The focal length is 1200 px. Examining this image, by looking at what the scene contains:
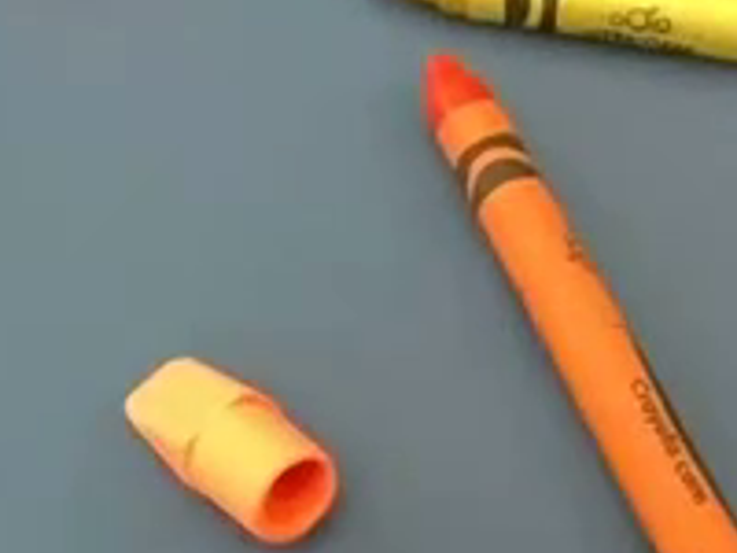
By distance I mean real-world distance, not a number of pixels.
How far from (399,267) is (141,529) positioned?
0.038 m

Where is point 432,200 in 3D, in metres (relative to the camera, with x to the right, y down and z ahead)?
(0.008, -0.008, 0.137)

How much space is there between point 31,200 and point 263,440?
1.79 inches

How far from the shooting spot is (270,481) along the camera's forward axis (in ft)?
0.367

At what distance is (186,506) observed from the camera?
121mm

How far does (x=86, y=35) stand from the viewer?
6.07 inches

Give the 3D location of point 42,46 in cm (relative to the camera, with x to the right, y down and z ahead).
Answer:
(-3.7, -2.7, 15.4)

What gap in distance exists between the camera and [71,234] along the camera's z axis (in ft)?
0.458

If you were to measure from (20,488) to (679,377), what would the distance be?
0.219ft

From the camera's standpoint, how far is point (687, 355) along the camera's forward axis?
0.403 ft

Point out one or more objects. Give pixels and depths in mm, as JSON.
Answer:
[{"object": "short orange stub", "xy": [233, 444], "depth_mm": 114}]

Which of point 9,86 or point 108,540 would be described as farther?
point 9,86

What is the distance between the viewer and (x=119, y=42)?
15.3 centimetres

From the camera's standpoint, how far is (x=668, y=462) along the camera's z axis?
11.1 centimetres

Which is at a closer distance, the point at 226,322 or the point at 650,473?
the point at 650,473

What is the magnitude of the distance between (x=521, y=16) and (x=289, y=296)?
45mm

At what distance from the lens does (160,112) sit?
0.483 feet
